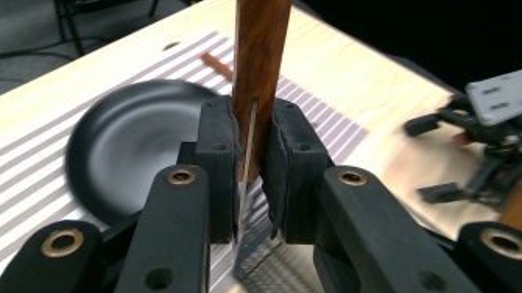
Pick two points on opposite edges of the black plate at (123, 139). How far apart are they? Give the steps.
Real span ≈ 18.9 cm
Edges: (79, 203), (177, 79)
Span in the image = √((177 − 79)² + (203 − 79)²) = 158 px
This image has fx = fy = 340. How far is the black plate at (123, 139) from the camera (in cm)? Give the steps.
Distance = focal length × real span / span in the image = 340 × 18.9 / 158 = 40.7 cm
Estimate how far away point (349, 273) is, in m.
0.066
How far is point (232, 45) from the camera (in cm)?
54.1
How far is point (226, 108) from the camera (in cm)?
9.7
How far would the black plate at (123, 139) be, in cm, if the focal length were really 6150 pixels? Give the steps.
Distance = focal length × real span / span in the image = 6150 × 18.9 / 158 = 735.7 cm
